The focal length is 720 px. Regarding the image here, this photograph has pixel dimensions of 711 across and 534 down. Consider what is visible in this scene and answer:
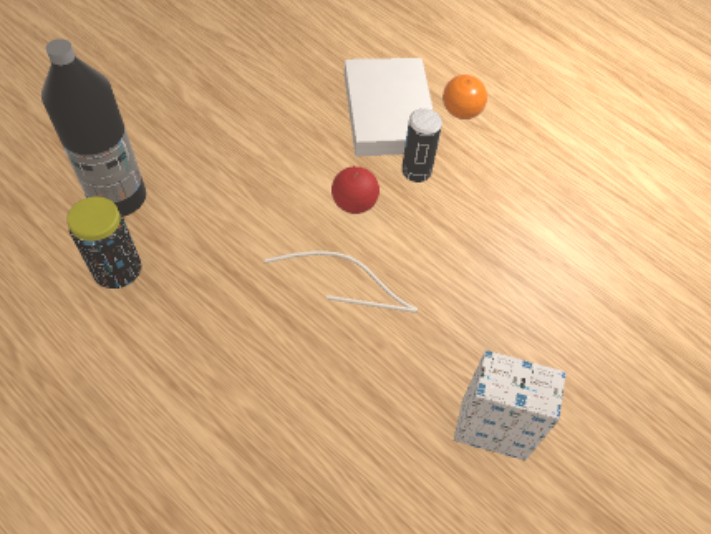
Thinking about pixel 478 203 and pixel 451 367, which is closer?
pixel 451 367

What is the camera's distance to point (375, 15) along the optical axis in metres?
1.447

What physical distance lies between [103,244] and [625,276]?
0.798 metres

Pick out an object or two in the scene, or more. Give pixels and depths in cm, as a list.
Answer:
- bottle (91, 130): 100.2 cm
- can (421, 145): 114.7 cm
- box (509, 405): 85.4 cm

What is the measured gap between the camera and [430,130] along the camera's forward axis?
1122mm

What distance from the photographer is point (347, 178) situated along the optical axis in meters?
1.146

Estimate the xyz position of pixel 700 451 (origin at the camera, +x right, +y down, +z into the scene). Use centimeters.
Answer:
(49.8, 26.8, 101.0)

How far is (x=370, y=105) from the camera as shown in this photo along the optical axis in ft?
4.163

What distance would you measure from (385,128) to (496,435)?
1.855 ft

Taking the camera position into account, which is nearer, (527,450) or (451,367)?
(527,450)

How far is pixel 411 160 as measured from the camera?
118.7 centimetres

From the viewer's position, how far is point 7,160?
1.222 metres

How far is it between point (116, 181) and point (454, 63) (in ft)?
2.205

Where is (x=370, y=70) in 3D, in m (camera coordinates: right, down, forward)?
(0.028, -0.358, 1.312)

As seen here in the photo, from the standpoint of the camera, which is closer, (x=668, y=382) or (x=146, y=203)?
(x=668, y=382)

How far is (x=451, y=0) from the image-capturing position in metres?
1.483

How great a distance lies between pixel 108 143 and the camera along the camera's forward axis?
103.8 centimetres

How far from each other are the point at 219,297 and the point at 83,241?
0.684 ft
